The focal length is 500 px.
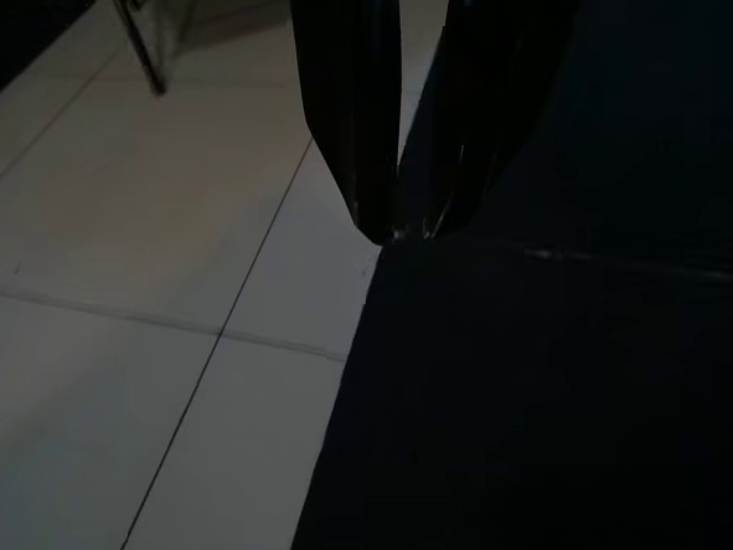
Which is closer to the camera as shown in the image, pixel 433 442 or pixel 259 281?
pixel 433 442

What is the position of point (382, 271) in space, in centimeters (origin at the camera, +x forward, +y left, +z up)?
(58.5, -1.9, 0.4)

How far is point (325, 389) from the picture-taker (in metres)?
0.51

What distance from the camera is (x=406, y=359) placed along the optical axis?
50.9 cm

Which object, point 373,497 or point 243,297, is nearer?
point 373,497

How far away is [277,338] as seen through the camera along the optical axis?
0.56 meters

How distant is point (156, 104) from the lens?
85.3cm

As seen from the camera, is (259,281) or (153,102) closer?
(259,281)

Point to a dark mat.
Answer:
(552, 397)

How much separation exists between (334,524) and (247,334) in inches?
9.27

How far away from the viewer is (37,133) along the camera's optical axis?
2.797 ft

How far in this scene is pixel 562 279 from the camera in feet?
1.76

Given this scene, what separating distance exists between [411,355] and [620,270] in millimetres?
243

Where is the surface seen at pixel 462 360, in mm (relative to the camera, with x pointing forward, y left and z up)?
(497, -94, -84)

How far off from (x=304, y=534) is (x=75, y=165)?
696 millimetres

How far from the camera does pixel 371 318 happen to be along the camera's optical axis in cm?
54.9

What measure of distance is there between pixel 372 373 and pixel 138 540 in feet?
0.86

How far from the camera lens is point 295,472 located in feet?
1.52
